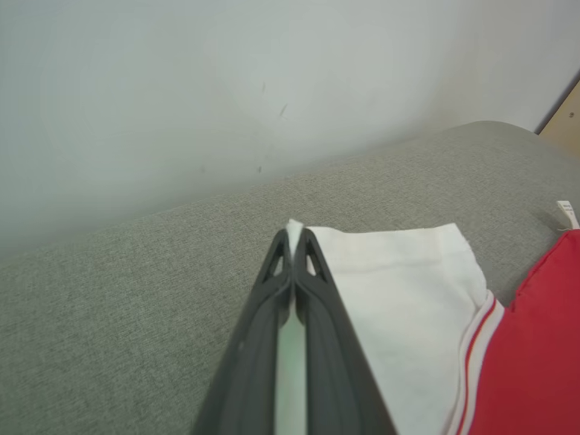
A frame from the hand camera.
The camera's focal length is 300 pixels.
| distance camera to the point at column 306, row 154 (mm) | 466 |
| the point at column 164, row 138 / the point at column 144, row 120 distance (mm) | 32 |
| the point at column 318, row 143 range from camera (mm) | 464 |
| the point at column 293, row 118 depth from viewpoint (mm) | 418 |
